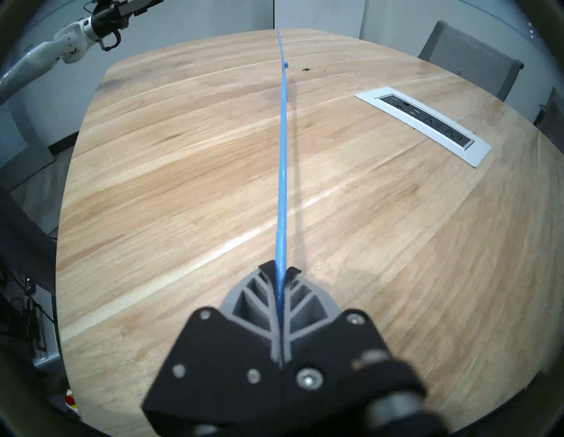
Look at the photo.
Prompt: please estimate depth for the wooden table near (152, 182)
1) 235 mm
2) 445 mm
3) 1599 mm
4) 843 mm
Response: 1

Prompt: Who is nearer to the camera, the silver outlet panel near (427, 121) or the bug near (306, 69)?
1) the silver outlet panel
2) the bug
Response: 1

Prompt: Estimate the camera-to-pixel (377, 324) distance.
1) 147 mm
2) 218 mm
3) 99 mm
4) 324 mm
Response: 1

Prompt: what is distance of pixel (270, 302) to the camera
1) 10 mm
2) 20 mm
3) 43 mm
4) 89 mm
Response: 4

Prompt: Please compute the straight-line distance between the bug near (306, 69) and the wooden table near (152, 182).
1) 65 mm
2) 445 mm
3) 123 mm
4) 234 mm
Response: 2

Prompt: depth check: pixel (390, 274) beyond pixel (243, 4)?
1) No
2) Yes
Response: 1

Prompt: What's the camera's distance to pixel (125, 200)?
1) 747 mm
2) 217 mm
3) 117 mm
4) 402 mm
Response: 2

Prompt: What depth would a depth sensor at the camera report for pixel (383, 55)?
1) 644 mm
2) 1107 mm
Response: 1

